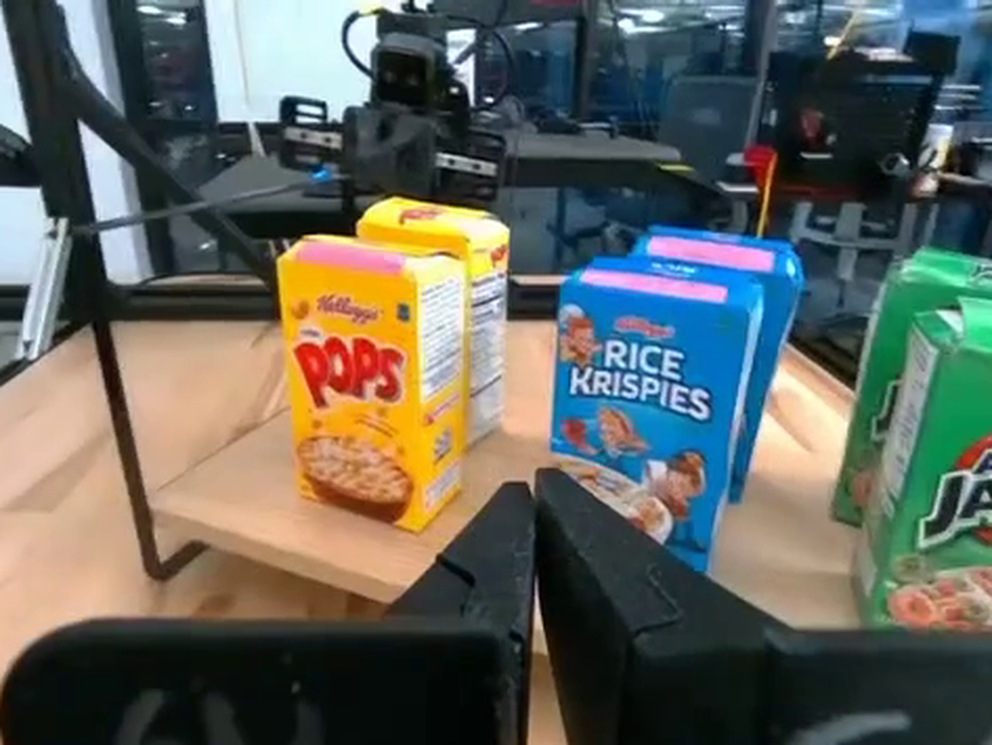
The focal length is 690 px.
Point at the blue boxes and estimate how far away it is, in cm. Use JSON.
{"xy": [659, 399], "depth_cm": 25.7}
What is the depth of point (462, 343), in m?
0.312
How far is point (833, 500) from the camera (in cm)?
32.5
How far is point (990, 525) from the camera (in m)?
0.222
